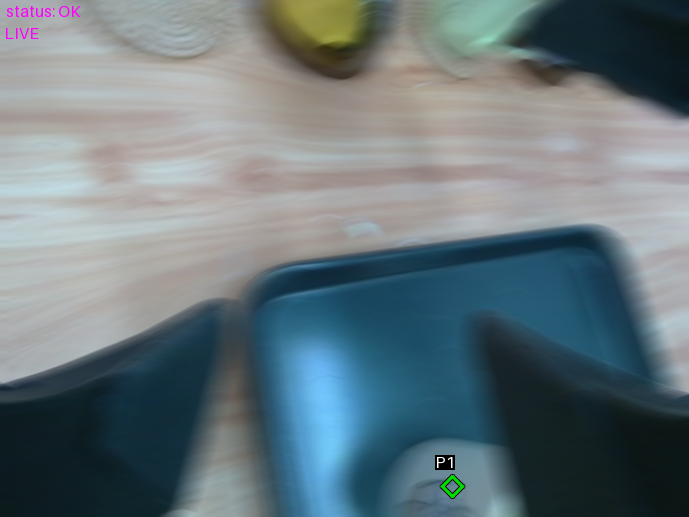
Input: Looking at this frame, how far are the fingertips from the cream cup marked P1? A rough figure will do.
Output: 13 cm
